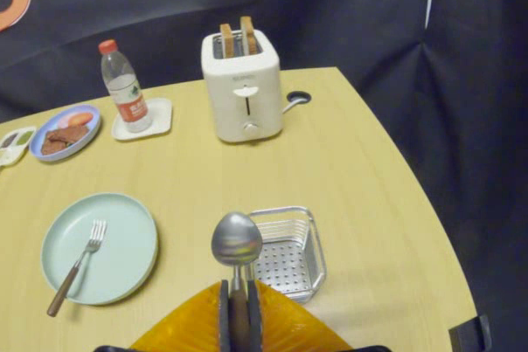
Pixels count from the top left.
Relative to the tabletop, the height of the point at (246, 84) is 14.1 centimeters.
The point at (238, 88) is 13.5 centimeters above the tabletop.
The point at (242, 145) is 0.0 centimeters above the tabletop.
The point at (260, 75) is 15.4 centimeters above the tabletop.
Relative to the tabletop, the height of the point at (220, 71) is 16.6 centimeters.
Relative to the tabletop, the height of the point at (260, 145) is 0.0 centimeters.
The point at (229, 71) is 16.6 centimeters above the tabletop.
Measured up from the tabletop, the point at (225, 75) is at 16.0 centimeters.
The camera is 35.1 centimeters above the tabletop.
